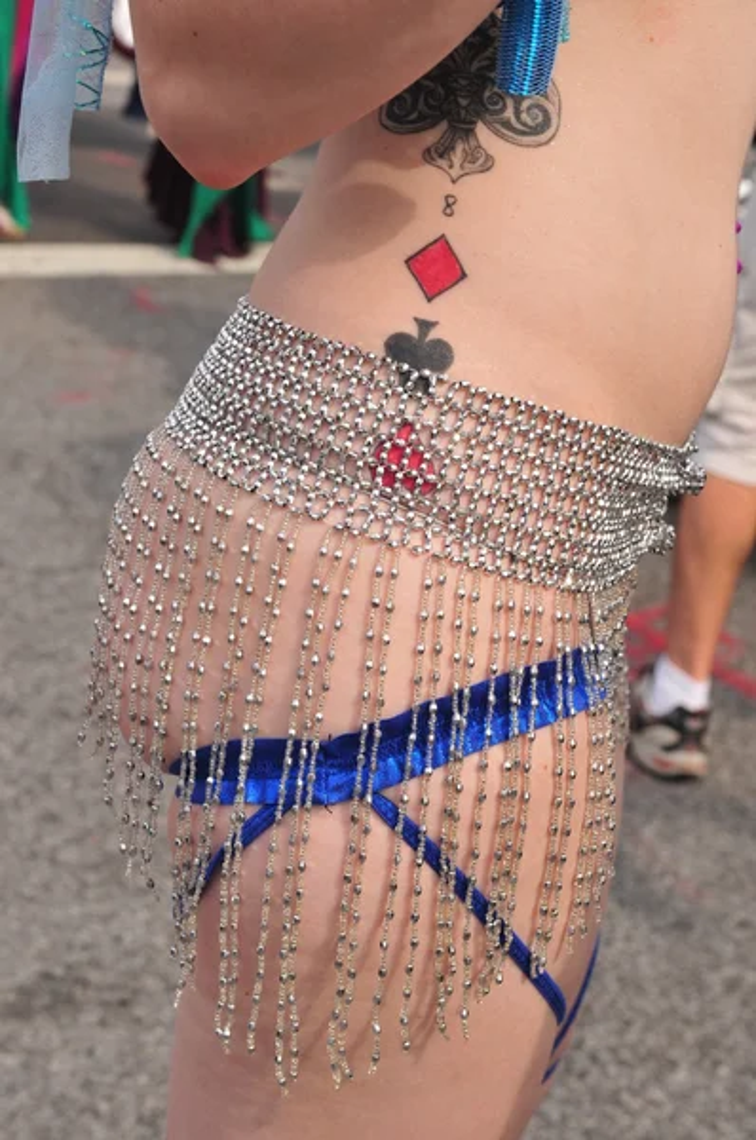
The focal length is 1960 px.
Judging by eye, the silver bead strand at (302, 772) is 101.2 centimeters from the camera.
From the lens, the spot at pixel (413, 542) is about 100.1 centimeters away.
The spot at pixel (409, 861) and the black athletic shoe differ in depth, and the closer of them is the spot at pixel (409, 861).
